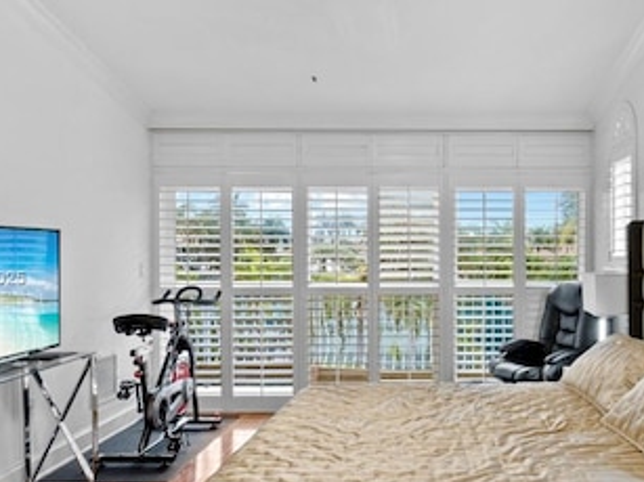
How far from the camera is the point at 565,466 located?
6.65ft

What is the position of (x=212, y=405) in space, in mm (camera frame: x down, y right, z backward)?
(1403, -885, -5575)

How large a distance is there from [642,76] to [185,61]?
3.03 metres

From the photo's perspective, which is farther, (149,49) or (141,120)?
(141,120)

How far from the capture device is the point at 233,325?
18.2ft

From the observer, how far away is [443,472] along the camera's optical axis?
6.78 ft

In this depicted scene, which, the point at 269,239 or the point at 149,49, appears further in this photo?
the point at 269,239

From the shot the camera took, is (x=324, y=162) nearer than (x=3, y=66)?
No

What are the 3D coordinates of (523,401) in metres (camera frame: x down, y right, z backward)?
(0.78, 0.98, -2.96)

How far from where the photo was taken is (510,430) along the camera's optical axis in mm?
2527

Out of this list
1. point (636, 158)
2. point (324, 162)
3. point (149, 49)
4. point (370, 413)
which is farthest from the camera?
point (324, 162)

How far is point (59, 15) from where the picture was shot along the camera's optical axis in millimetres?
4217

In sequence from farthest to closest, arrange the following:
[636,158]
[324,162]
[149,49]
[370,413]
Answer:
[324,162] → [149,49] → [636,158] → [370,413]

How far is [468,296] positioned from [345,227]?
3.89 feet

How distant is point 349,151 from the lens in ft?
17.7

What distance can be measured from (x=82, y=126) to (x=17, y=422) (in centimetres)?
195

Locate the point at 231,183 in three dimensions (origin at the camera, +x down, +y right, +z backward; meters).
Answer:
(-0.47, -0.71, -5.57)

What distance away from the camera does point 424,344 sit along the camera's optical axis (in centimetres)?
527

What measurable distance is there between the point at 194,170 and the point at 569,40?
3176mm

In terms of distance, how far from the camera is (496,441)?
2399 millimetres

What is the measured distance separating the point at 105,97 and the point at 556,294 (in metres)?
3.62

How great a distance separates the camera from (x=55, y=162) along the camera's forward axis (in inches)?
174

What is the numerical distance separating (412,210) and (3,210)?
2.85 m
